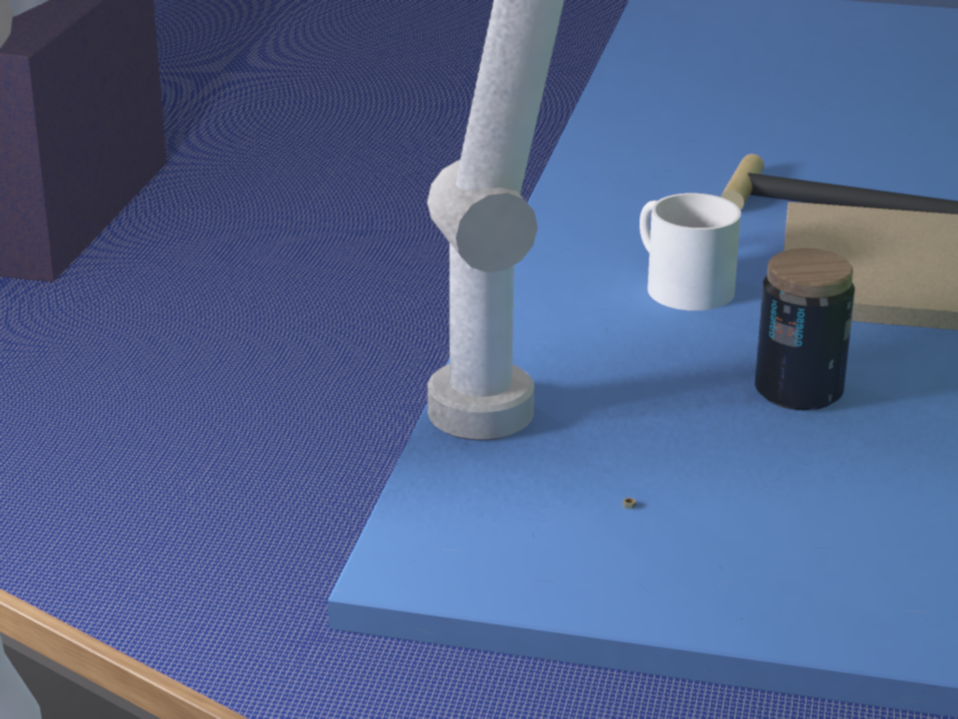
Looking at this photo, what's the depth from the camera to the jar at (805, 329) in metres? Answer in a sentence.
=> The jar at (805, 329) appears at a camera distance of 1.67m.
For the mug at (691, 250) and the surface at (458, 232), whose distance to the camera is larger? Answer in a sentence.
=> Of the mug at (691, 250) and the surface at (458, 232), the one with the larger depth is the mug at (691, 250).
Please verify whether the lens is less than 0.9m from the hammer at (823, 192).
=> no
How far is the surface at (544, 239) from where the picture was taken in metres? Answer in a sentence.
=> The distance between the camera and the surface at (544, 239) comes out to 2.04m.
